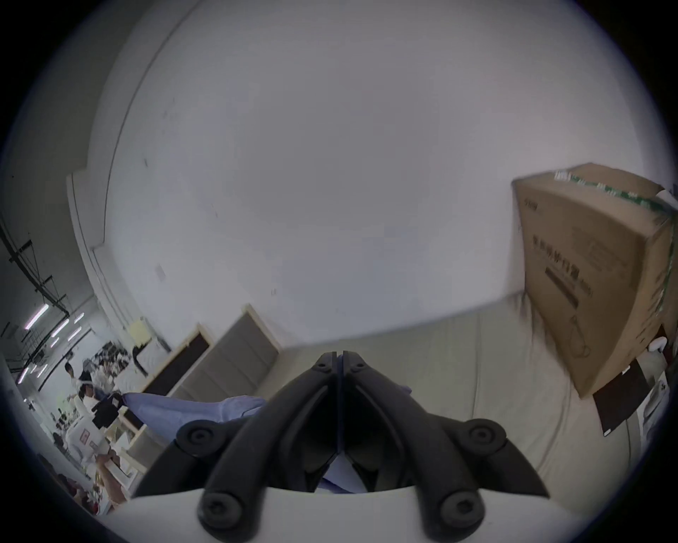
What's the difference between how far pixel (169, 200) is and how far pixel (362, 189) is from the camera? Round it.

The gap is 32 cm.

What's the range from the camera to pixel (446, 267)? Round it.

Roughly 76 cm from the viewpoint.

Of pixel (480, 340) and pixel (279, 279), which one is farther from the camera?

I'd go with pixel (279, 279).

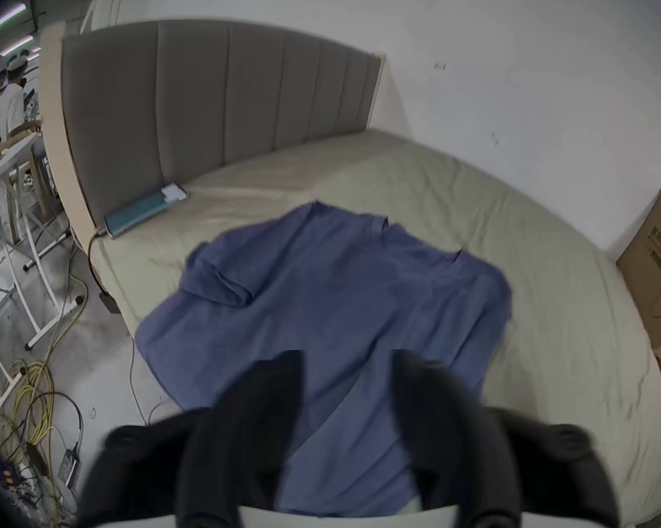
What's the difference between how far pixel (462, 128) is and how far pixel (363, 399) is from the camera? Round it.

The gap is 63 cm.

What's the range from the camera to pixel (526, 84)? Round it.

Roughly 55 cm from the viewpoint.

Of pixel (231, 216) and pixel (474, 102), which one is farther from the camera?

I'd go with pixel (474, 102).

